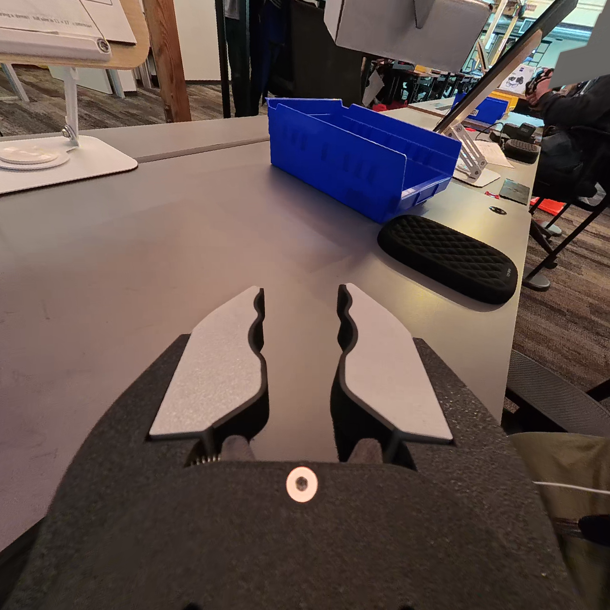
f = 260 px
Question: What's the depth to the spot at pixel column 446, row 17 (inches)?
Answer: around 10.4 inches

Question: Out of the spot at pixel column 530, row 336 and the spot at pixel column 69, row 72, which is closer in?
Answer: the spot at pixel column 69, row 72

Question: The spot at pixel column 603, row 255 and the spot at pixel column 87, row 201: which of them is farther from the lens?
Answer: the spot at pixel column 603, row 255

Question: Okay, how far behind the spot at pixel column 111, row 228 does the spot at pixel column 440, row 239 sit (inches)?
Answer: around 2.8 inches

